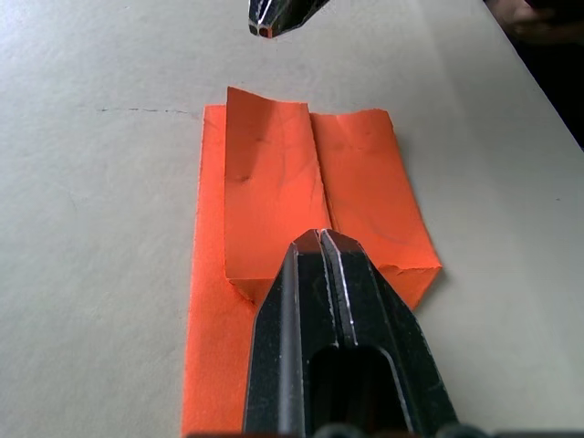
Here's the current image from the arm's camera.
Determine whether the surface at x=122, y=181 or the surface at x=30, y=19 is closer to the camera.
The surface at x=122, y=181.
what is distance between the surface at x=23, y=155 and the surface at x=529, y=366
0.164 metres.
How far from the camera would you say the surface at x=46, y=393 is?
0.078 metres.
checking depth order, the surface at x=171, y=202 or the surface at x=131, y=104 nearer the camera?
The surface at x=171, y=202.
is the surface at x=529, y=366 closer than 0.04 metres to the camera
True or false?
False.
